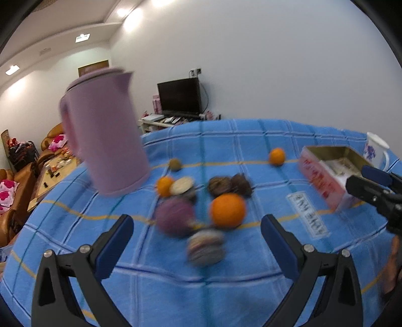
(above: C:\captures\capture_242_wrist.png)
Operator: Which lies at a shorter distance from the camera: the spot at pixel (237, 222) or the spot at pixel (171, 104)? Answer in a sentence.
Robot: Checking the spot at pixel (237, 222) against the spot at pixel (171, 104), the one with less depth is the spot at pixel (237, 222).
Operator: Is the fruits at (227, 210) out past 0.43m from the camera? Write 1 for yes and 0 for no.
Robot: 0
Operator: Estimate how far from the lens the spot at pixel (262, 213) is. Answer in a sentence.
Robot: Looking through the camera, the spot at pixel (262, 213) is about 0.199m away.
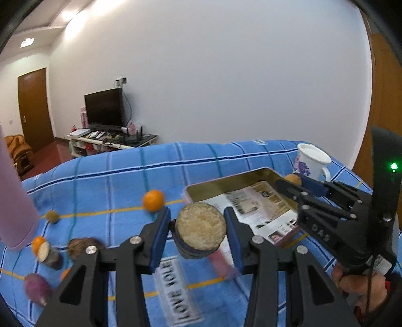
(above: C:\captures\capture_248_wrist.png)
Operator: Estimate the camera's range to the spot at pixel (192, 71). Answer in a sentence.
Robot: The camera depth at the spot at pixel (192, 71) is 1.113m.
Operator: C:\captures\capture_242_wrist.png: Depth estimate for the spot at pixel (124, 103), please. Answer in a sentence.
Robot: The distance from the camera to the spot at pixel (124, 103) is 0.222m.
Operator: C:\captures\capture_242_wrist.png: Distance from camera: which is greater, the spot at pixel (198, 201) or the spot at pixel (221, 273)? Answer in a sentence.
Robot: Measured from the camera, the farther of the spot at pixel (198, 201) and the spot at pixel (221, 273) is the spot at pixel (198, 201).
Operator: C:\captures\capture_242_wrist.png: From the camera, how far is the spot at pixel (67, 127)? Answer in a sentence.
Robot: From the lens, the spot at pixel (67, 127) is about 0.217m away.
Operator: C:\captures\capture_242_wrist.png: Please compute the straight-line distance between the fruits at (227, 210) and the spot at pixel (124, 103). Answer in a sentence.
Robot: In the real scene, the fruits at (227, 210) and the spot at pixel (124, 103) are separated by 0.232m, point to point.
